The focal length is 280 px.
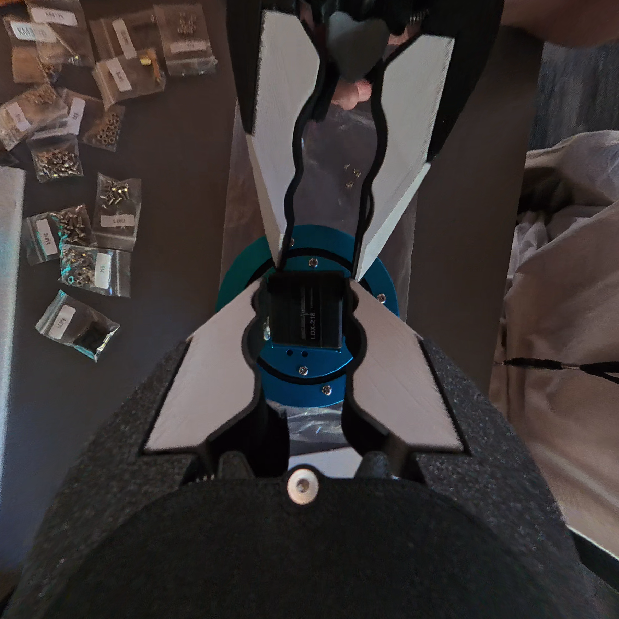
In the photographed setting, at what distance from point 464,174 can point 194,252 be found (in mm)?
262

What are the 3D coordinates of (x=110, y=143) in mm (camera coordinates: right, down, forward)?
(-176, -147, 241)

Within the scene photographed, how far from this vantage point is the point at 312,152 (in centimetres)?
25.2

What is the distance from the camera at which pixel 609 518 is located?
0.264m

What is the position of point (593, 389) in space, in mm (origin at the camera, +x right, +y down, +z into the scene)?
(278, 78, 274)

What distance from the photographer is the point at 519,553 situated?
0.047 metres

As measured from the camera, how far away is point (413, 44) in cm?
10.2

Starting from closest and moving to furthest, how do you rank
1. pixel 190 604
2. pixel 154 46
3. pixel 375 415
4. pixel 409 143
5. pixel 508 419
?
pixel 190 604 < pixel 375 415 < pixel 409 143 < pixel 154 46 < pixel 508 419

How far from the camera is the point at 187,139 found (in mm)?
245

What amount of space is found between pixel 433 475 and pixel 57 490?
1.113 ft

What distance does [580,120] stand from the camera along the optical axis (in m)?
1.057

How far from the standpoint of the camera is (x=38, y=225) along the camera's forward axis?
238 mm

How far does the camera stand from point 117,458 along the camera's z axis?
0.059 meters

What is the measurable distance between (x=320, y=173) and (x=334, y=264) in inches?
4.70

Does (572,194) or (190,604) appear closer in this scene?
(190,604)

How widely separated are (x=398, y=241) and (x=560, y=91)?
4.604 ft

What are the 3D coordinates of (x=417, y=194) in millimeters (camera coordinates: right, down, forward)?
(101, -108, 259)

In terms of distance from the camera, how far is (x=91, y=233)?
0.792 feet

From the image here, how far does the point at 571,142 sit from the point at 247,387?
520 millimetres

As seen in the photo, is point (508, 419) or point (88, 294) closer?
point (88, 294)

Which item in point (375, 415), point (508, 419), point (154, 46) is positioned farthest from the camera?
point (508, 419)

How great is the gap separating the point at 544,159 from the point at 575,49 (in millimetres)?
1237

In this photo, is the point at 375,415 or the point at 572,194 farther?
the point at 572,194
